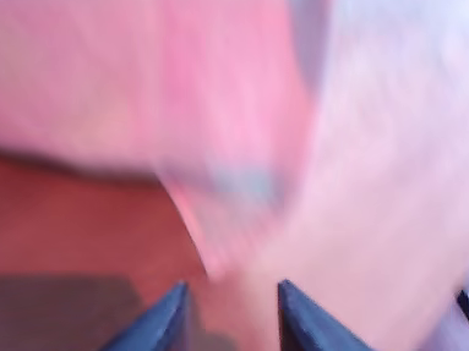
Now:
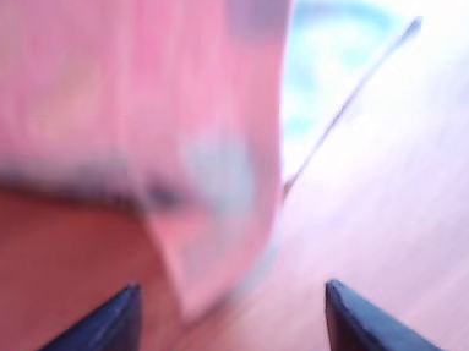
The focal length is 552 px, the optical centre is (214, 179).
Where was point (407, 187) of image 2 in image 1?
[361, 143]
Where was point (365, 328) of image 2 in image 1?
on the gripper
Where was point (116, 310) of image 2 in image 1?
on the gripper
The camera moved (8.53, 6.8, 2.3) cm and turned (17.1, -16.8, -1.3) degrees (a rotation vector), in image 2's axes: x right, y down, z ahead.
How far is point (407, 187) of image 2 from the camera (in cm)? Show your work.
Match in image 1: (361, 143)
Lens distortion: small
With the camera's turn undone = (361, 143) rotated by (-17.1, 16.8, 1.3) degrees = (563, 324)
Disparity in x = 563 - 407 = 156 px
Pixels from centre = 563 - 214 = 349 px
Depth = (focal length * move right - pixels from centre * move ahead) / disparity = (552 * 8.53 - 349 * 2.3) / 156 = (4708.56 - 802.7) / 156 = 3905.86 / 156 = 25.0 cm
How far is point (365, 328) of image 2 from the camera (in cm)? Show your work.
Match in image 1: it moves with the camera, so can't triangulate
Estimated depth ~ 10.4 cm
